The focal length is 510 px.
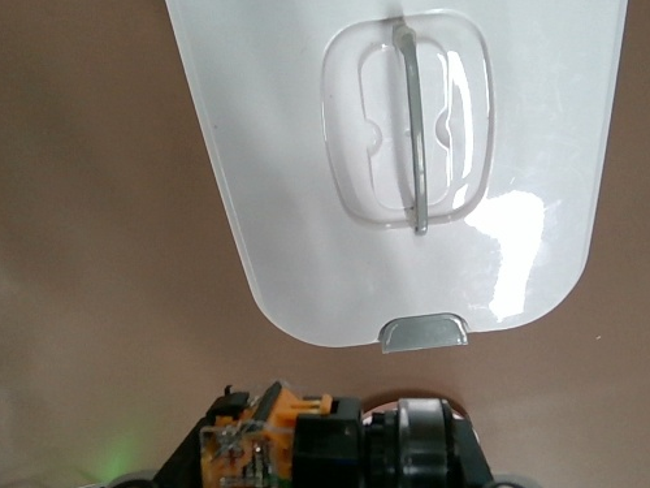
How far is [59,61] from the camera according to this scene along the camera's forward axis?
0.433m

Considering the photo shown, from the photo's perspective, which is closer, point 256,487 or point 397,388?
point 256,487

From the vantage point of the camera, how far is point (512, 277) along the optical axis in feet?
1.112

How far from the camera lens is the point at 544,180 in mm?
303

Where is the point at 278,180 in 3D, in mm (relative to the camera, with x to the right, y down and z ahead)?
(-27, -38, 311)

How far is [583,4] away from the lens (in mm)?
253

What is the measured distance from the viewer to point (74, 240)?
1.697 ft

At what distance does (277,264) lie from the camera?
343mm

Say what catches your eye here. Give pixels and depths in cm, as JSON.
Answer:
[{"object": "switch", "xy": [323, 475], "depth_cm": 11.9}, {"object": "white lid", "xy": [399, 80], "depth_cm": 27.7}]

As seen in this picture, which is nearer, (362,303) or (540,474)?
(362,303)

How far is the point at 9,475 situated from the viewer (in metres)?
0.713

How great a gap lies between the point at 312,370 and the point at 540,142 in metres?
0.394

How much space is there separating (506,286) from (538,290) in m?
0.024

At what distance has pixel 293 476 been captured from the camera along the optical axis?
0.396 ft

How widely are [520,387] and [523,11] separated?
1.566 ft

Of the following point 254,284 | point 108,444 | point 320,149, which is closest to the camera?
point 320,149

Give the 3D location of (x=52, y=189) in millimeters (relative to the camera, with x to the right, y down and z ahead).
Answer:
(-253, -50, 491)

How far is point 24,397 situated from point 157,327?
8.46 inches
